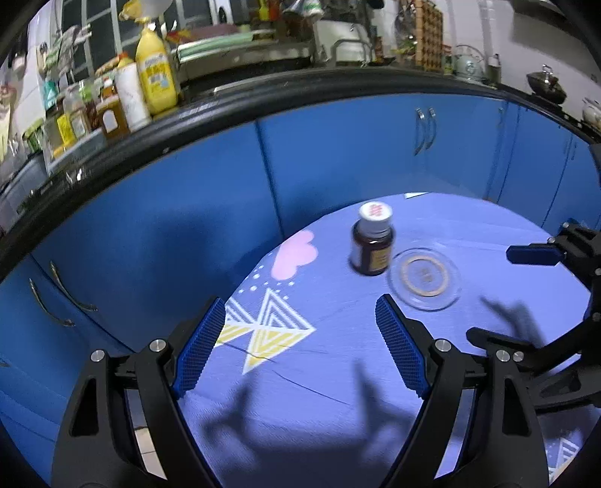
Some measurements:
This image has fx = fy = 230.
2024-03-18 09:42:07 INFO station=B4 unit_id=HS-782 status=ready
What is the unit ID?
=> HS-782
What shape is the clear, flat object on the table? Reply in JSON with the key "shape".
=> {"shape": "round"}
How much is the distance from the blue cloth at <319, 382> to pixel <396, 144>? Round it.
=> Approximately 42 centimeters.
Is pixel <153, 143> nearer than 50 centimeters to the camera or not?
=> Yes
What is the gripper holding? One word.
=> Nothing
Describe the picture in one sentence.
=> A wide-angle view of a kitchen with blue cabinets and a dark, cluttered counter, where black gripper fingers with blue pads reach over a table with a patterned cover, a dark bottle and a clear round lid-like object.
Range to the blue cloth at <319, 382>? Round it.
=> Somewhere near 16 centimeters.
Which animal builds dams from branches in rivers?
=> The beaver
